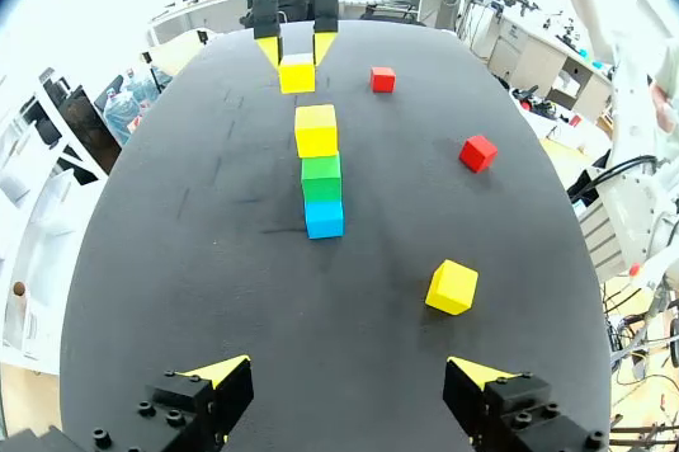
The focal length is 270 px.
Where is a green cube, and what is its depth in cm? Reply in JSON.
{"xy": [319, 172], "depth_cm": 19.2}
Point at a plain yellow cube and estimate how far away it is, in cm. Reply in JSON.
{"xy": [297, 67], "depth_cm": 18.4}
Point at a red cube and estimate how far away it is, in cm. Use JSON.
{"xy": [477, 155], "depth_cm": 25.8}
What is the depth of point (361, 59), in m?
0.38
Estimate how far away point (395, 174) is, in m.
0.27
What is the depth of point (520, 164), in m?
0.29
